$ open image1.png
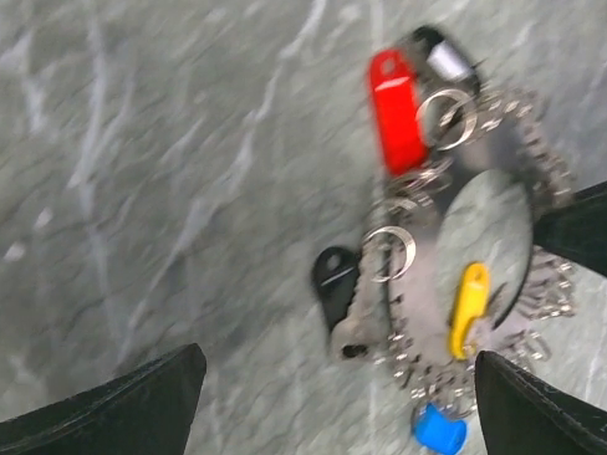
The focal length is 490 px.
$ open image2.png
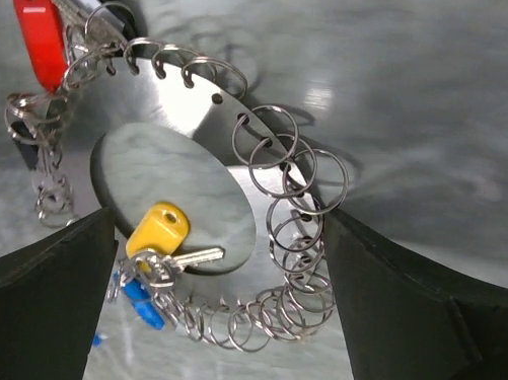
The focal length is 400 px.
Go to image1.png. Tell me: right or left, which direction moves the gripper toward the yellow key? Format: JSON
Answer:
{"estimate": "right"}
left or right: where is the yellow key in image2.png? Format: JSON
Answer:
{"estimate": "left"}
